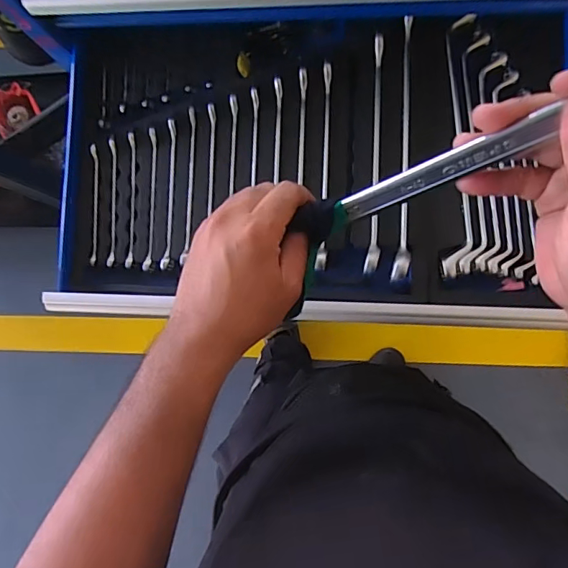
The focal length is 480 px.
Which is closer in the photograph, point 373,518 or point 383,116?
point 373,518

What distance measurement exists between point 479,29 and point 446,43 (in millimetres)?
43

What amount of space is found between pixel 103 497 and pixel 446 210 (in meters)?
0.440

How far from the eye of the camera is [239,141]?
1.911ft

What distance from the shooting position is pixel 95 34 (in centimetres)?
59.7

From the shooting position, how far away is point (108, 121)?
61.1 centimetres

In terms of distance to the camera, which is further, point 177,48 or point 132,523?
point 177,48

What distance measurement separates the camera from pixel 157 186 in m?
0.591

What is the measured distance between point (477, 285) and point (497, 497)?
0.294 metres

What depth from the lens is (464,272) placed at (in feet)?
1.770

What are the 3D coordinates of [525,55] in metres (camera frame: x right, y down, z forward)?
(0.339, -0.322, 0.679)

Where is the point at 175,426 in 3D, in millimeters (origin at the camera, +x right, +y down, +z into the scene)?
(-68, 90, 305)

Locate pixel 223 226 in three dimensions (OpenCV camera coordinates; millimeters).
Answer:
(-39, -37, 313)

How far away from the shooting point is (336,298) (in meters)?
0.562

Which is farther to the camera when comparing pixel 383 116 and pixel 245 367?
pixel 245 367

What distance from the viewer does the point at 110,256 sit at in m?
0.594

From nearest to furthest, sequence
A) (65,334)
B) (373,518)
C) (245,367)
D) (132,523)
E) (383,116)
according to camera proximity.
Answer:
1. (373,518)
2. (132,523)
3. (383,116)
4. (245,367)
5. (65,334)

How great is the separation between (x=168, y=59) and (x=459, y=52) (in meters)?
0.350

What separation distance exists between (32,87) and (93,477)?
1427 millimetres

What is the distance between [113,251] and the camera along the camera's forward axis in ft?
1.946

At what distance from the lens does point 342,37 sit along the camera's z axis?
575 millimetres

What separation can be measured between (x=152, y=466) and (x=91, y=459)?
0.142 ft

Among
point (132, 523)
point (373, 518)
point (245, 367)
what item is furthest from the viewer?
point (245, 367)
